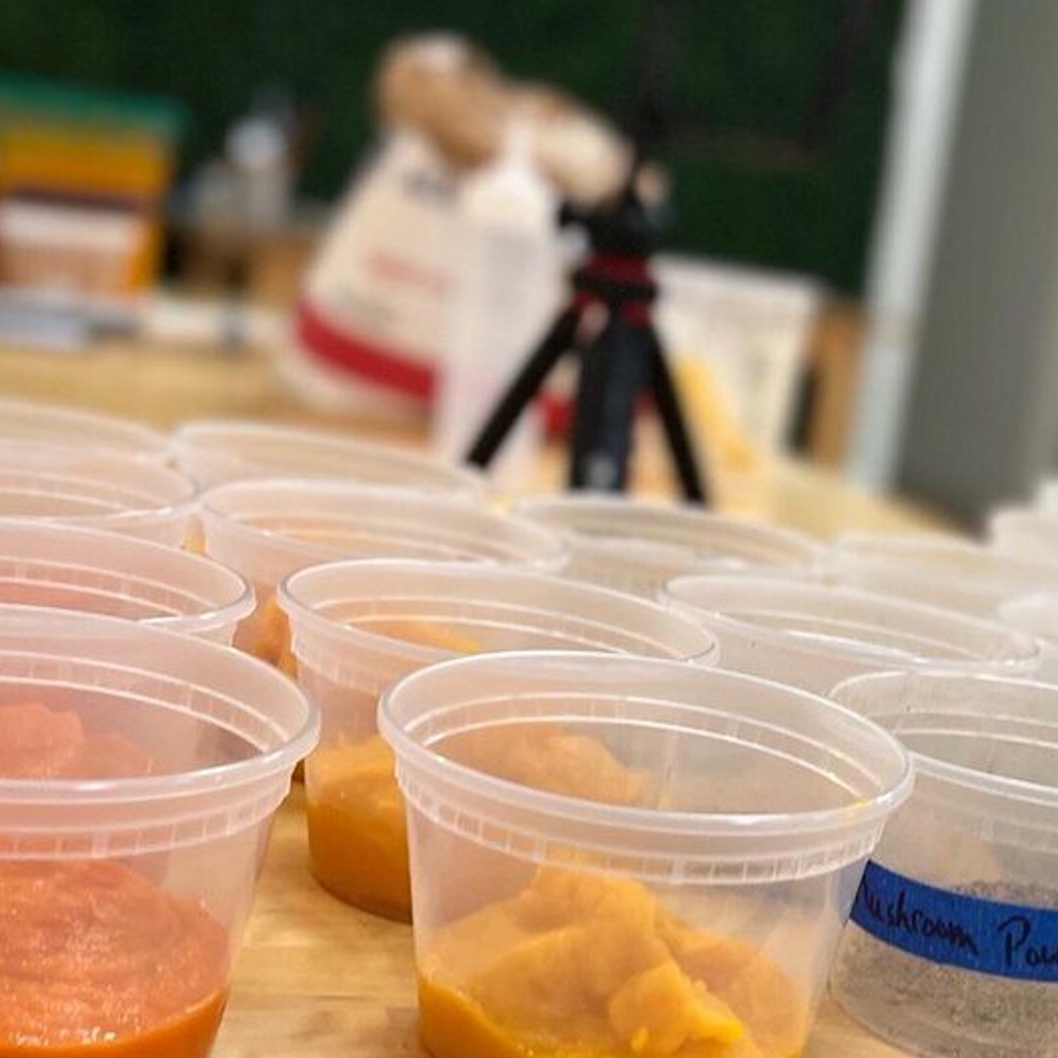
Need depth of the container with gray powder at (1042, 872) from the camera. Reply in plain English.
698 mm, roughly.

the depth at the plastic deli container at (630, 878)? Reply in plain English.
Depth: 646 mm.

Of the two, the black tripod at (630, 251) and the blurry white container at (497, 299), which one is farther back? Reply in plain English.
the blurry white container

